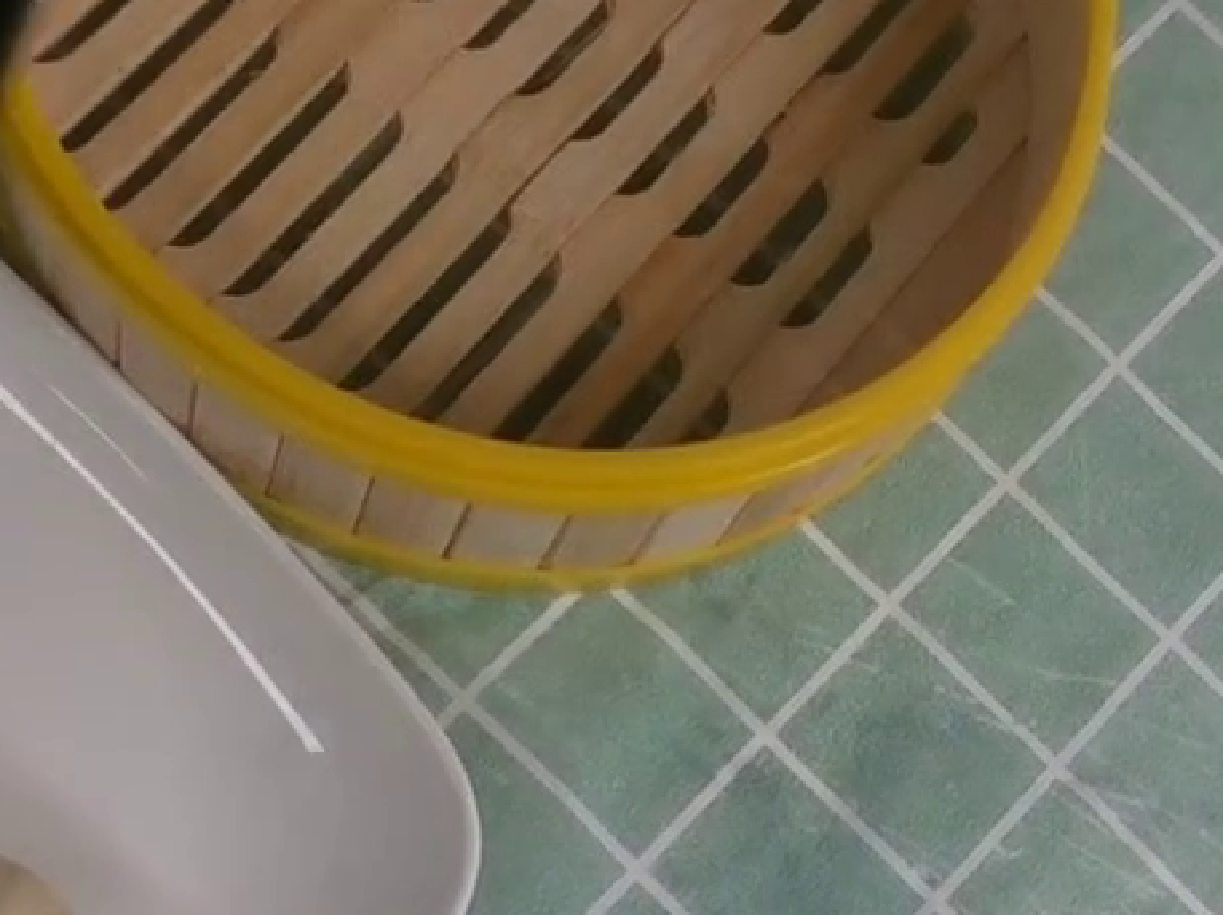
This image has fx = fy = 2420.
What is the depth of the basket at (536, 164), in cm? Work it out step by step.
Actual size ≈ 20.8 cm
Edge pixels: (1, 111), (1103, 111)
Size in the image = 1103 - 1 = 1102 px
Distance = focal length × actual size / size in the image = 2420 × 20.8 / 1102 = 45.7 cm
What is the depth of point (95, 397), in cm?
46.5
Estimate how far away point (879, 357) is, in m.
0.486
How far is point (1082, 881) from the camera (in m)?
0.501
